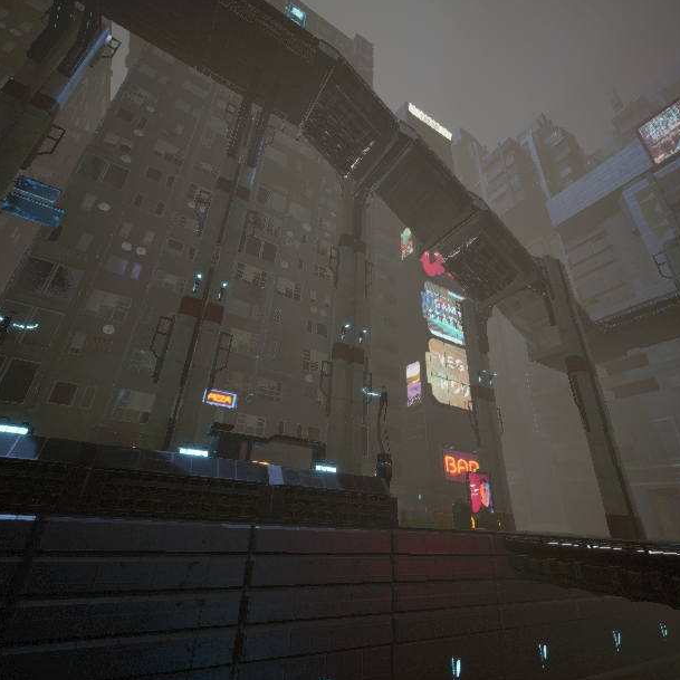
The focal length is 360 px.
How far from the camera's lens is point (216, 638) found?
10.7 m

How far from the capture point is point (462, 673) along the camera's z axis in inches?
576

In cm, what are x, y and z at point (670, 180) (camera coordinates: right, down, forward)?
(3460, -1678, 3754)

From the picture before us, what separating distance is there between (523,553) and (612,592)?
355cm

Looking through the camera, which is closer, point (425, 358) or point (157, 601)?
point (157, 601)

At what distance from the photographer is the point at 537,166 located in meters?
69.0

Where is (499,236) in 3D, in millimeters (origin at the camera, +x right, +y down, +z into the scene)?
(11877, -7771, 26627)

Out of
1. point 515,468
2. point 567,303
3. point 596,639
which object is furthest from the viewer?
point 515,468

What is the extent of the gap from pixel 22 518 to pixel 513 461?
61.8m

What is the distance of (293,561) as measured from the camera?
41.2 feet

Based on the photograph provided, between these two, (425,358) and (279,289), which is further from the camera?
(425,358)

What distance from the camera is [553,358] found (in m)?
31.4

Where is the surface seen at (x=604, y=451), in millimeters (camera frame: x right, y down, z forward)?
(14749, 6203, 20230)

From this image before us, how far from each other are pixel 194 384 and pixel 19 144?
14266 mm

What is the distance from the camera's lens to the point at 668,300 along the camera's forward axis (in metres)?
25.2

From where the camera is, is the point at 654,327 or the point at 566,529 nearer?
the point at 654,327

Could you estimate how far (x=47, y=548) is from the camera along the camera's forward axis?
949cm

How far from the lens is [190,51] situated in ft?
73.2

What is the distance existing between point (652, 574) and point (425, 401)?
20.5 metres

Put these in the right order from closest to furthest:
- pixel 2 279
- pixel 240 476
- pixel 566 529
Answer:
pixel 240 476
pixel 2 279
pixel 566 529

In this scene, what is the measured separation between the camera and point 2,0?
26.5 m

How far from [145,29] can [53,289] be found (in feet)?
55.0

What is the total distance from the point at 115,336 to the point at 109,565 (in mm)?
15891
